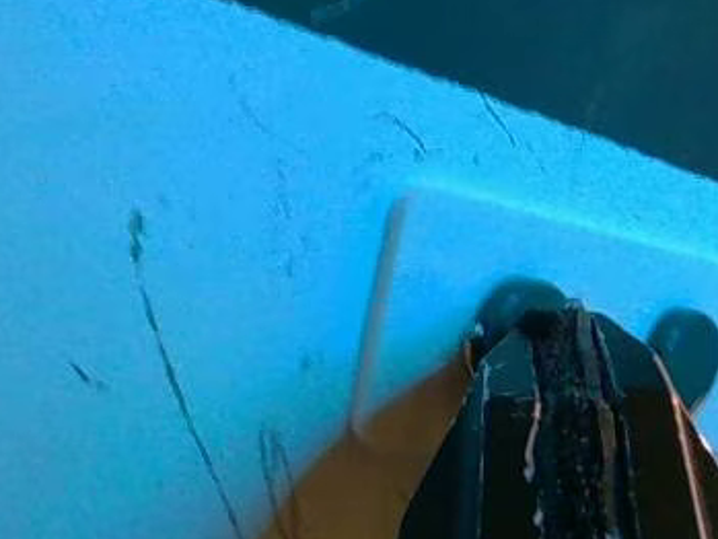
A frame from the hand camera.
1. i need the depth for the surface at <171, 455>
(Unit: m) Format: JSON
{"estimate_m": 0.103}
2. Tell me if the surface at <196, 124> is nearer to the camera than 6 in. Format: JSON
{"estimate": true}
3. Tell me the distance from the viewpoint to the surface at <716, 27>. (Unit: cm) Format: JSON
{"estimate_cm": 14.6}
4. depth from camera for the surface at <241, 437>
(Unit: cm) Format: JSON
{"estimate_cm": 10.7}
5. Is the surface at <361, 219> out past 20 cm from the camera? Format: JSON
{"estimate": false}
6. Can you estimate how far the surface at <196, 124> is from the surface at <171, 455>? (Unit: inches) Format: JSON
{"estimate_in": 1.5}
